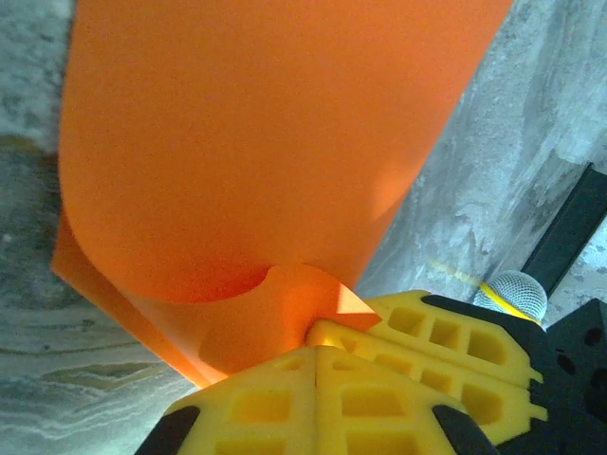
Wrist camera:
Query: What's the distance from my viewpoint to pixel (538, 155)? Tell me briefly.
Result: Seen from the camera, pixel (538, 155) lies at a depth of 9.3 inches.
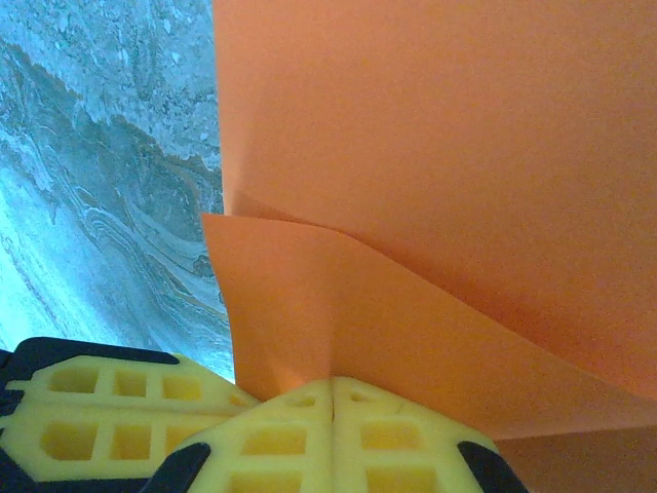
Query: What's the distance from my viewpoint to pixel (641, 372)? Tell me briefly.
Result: Seen from the camera, pixel (641, 372) lies at a depth of 2.2 inches.
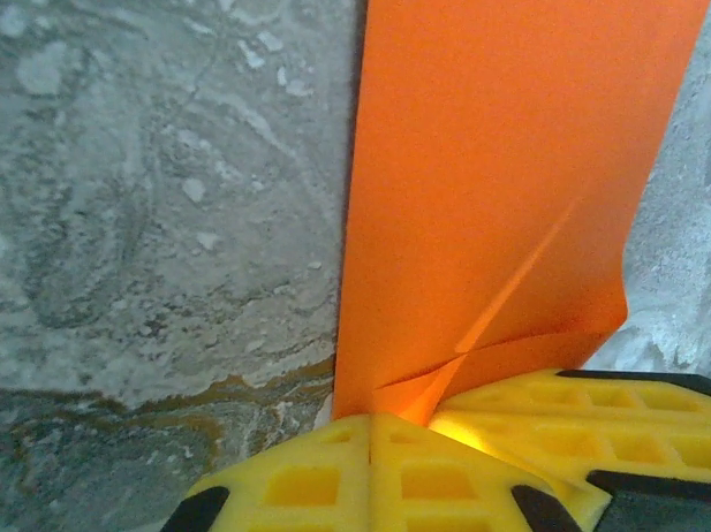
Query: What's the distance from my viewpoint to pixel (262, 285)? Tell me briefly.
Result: Seen from the camera, pixel (262, 285) lies at a depth of 2.6 inches.
